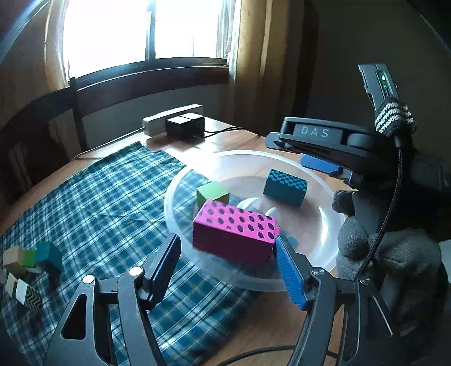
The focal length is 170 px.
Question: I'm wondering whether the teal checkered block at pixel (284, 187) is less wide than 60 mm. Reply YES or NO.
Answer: YES

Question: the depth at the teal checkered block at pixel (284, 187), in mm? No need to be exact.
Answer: Around 230 mm.

